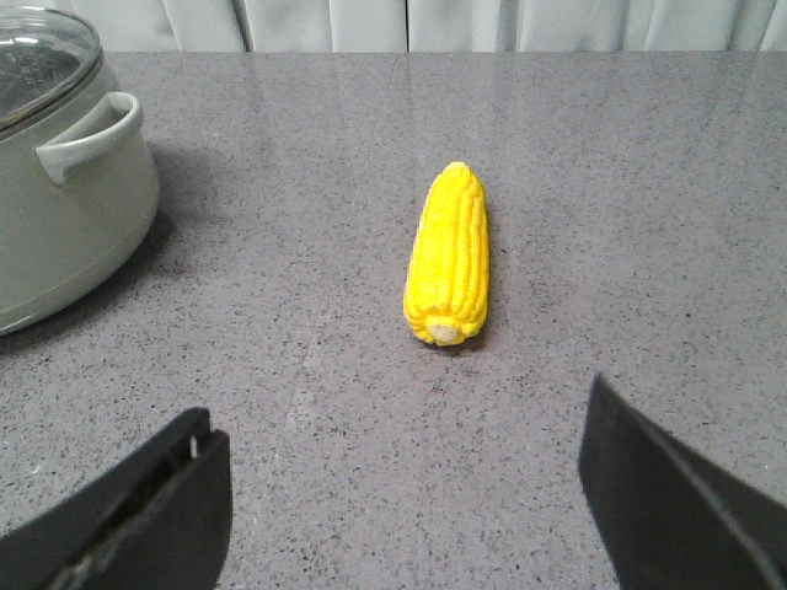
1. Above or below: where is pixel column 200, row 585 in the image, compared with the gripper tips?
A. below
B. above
A. below
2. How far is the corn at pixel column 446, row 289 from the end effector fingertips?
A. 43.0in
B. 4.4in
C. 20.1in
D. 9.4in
D. 9.4in
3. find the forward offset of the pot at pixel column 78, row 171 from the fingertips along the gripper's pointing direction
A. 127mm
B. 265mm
B. 265mm
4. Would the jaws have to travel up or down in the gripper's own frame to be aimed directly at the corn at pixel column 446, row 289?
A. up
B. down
B. down
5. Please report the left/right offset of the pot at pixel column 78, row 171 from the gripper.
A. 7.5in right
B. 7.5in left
B. 7.5in left
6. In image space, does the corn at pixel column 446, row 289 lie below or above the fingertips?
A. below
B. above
B. above
